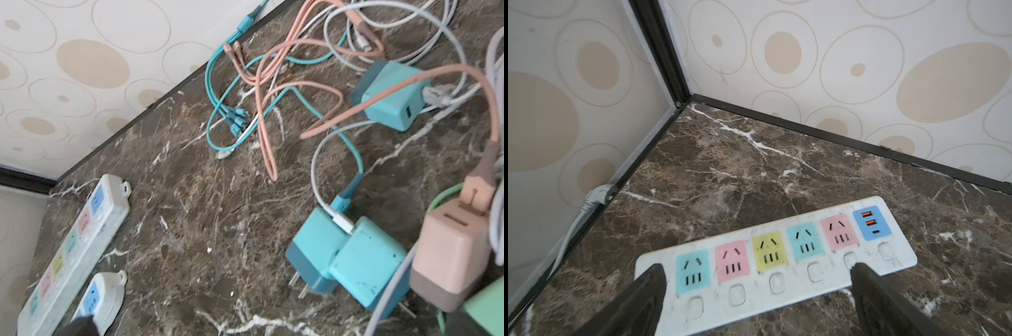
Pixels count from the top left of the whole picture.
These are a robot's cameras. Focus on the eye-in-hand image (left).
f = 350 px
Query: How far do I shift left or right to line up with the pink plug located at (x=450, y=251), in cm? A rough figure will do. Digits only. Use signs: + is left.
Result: -9
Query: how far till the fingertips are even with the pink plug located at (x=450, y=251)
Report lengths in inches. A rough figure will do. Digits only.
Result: 3
